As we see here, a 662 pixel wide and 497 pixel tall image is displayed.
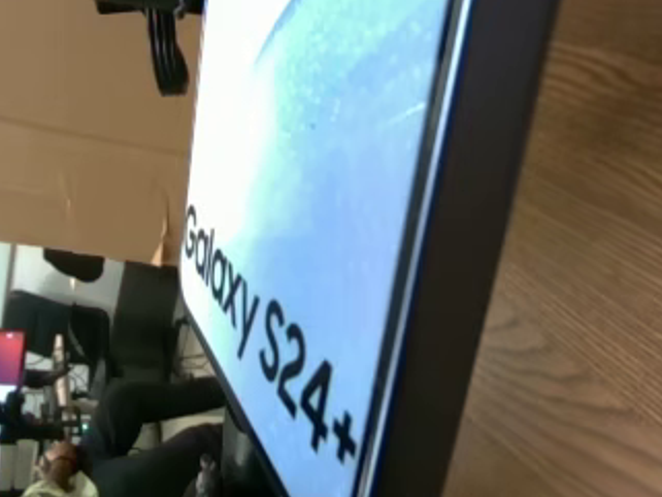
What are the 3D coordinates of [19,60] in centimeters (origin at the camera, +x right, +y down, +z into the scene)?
(-37.5, -22.6, 77.8)

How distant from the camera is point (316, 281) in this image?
2.56 inches

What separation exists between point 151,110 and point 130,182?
9.5cm

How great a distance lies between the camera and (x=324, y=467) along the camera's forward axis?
0.061 metres

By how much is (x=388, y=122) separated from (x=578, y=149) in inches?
14.99

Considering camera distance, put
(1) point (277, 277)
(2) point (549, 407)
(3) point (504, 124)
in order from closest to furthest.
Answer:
1. (3) point (504, 124)
2. (1) point (277, 277)
3. (2) point (549, 407)

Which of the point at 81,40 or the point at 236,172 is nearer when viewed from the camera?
the point at 236,172

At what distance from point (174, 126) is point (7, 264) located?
9.963 ft

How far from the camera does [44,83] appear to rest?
0.790m

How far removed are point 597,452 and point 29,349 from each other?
3.550 m

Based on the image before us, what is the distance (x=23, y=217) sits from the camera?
802 millimetres

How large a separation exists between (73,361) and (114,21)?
2.967 metres

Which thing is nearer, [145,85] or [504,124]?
[504,124]

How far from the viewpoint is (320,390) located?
63mm

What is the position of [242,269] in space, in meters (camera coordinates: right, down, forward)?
(-0.012, 0.003, 0.085)

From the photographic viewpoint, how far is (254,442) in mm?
78

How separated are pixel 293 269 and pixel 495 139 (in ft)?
0.091

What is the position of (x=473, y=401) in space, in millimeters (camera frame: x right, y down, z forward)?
(94, 103, 457)

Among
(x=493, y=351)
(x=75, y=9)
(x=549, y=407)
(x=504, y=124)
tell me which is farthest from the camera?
(x=75, y=9)

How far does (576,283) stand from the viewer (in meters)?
0.394

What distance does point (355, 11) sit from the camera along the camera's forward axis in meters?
0.061

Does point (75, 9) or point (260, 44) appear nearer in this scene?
point (260, 44)

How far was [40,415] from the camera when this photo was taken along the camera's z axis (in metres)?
3.243
